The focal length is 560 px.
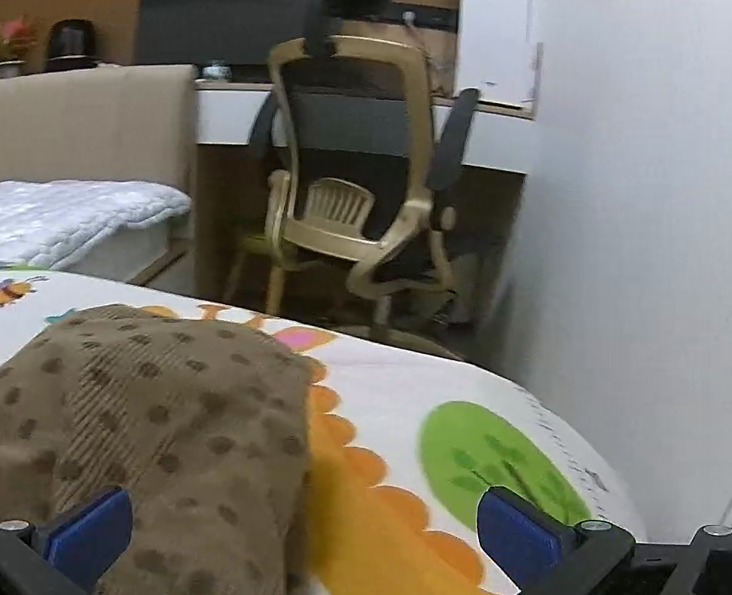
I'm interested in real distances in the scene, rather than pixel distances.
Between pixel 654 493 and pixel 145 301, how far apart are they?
2.233 ft

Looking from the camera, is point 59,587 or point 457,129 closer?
point 59,587

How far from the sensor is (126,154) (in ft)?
4.591

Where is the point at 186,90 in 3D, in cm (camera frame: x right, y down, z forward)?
(-46.1, -56.2, 138.6)

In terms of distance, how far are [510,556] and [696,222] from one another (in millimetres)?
687

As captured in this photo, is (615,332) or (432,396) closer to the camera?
(432,396)

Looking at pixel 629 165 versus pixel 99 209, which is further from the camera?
pixel 99 209

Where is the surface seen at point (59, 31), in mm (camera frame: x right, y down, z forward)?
(-1078, -1018, 1688)

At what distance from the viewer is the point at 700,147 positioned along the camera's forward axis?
63.5 centimetres

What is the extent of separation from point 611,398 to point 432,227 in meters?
0.510

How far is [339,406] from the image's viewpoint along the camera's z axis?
1.235ft

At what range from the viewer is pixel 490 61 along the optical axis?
1502 millimetres

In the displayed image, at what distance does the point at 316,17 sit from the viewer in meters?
1.075

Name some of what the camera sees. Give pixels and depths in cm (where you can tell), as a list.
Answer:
- garment (161, 416)
- white wardrobe wall (673, 190): 71.1 cm
- office chair (357, 190): 126.1 cm
- sheet (447, 423): 37.7 cm

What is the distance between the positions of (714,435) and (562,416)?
1.725 ft

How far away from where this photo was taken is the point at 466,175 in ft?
5.324

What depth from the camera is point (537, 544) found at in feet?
0.336

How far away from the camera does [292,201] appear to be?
4.589 ft
